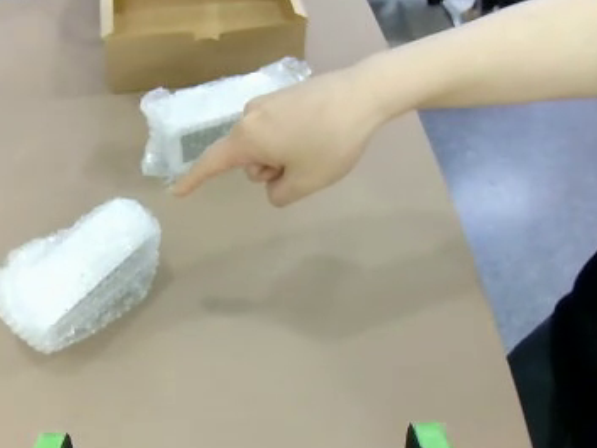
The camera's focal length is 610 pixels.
Work out how far the spot at pixel (44, 300) is from the camera's viewpoint. (in centimetres) Tell me briefly.

Close to 46 centimeters.

Work out how far the spot at pixel (558, 234) is from the camera's viewpoint. (in centimetres) Tell me briefly.

Close to 187 centimeters.

Work out how far the spot at pixel (249, 443) is from the camera's viewpoint. (in centimetres) Tell me briefly.

Close to 48 centimeters.

Work out how far the spot at pixel (399, 32) is from the camera's viewpoint. (in centimetres) Tell me briefly.

Close to 243 centimeters.

Work out how far the spot at pixel (90, 205) is from the camera's viewpoint. (in centimetres) Tell me briefly.

Close to 62 centimeters.

Work out how far the spot at pixel (454, 152) is from the camera's viewpoint. (in centimetres) Tell me briefly.

Close to 203 centimeters.

please estimate depth for the spot at pixel (203, 188)
(in centimetres) Tell me briefly.

It's 65 centimeters away.

Compute the norm of the vector from the spot at pixel (203, 188) to the spot at pixel (44, 300). (in centimetres) Tell me briefly.

Best guess: 23 centimeters.

